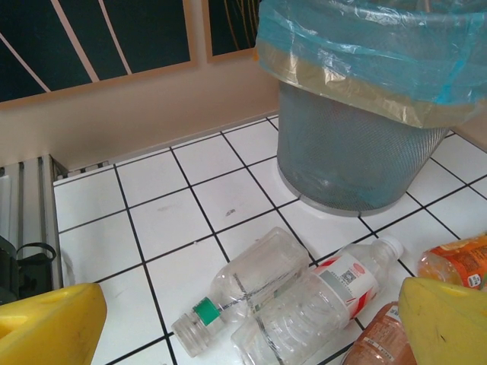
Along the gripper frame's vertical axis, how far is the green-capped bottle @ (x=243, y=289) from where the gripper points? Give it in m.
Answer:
For the arm to point straight at the green-capped bottle @ (x=243, y=289), its up/down shift in the gripper's frame is 0.17 metres down.
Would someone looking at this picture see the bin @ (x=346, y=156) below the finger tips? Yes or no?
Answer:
No.
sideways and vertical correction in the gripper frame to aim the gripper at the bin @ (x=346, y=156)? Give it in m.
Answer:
Aligning the claw with the bin @ (x=346, y=156) in the tool frame takes 0.11 metres to the right and 0.05 metres down.
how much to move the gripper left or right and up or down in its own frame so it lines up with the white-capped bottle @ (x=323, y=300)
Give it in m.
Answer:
Move 0.08 metres to the right and 0.16 metres down.
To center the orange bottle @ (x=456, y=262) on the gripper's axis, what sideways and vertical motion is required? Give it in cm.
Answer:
The alignment correction needed for the orange bottle @ (x=456, y=262) in the gripper's own frame is 23 centimetres to the right and 15 centimetres down.
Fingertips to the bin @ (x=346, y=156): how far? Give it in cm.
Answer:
roughly 28 centimetres
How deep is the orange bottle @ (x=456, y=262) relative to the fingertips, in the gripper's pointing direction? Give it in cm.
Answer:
Close to 18 centimetres.
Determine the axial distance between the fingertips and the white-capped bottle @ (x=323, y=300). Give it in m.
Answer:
About 0.15 metres, forward only.
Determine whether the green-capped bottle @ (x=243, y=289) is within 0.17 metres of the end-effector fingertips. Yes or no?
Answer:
No.
